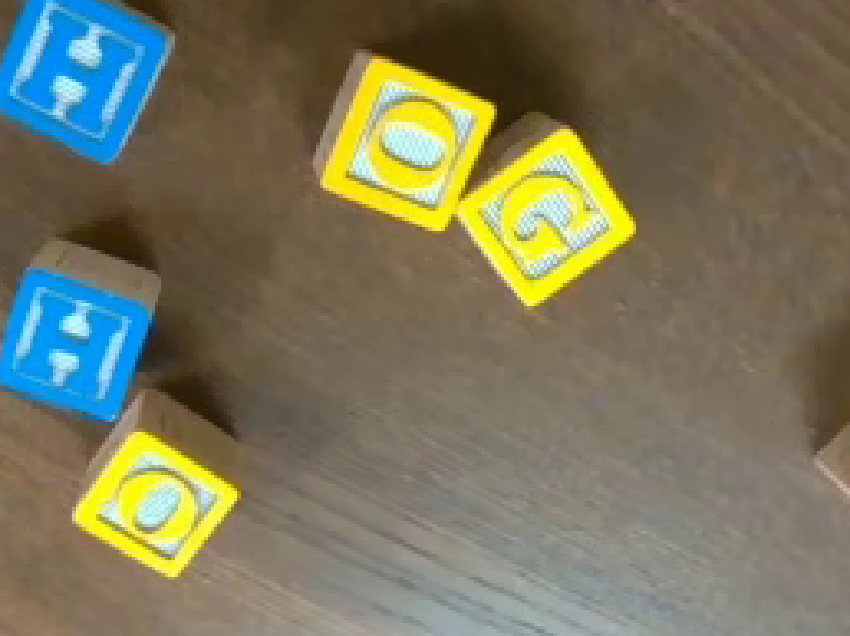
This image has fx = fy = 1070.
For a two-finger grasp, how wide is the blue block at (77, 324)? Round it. 1in.
